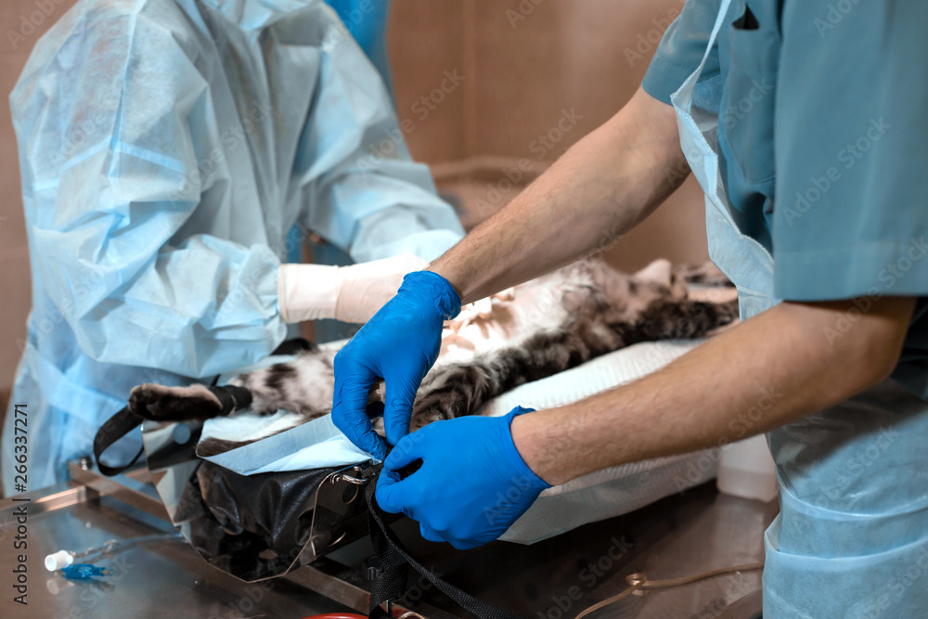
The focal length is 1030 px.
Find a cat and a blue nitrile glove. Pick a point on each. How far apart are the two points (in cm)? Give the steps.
Cat: at (486, 347), depth ≈ 113.2 cm
Blue nitrile glove: at (392, 358), depth ≈ 88.6 cm
Gap in the image plane ≈ 8.7 cm
Depth gap = 113.2 - 88.6 = 24.6 cm
Distance = sqrt(gap in the image plane^2 + depth gap^2) = sqrt(8.7^2 + 24.6^2) = 26.1 cm
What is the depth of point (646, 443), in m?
0.727
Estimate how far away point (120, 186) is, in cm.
110.3
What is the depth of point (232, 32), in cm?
127.0
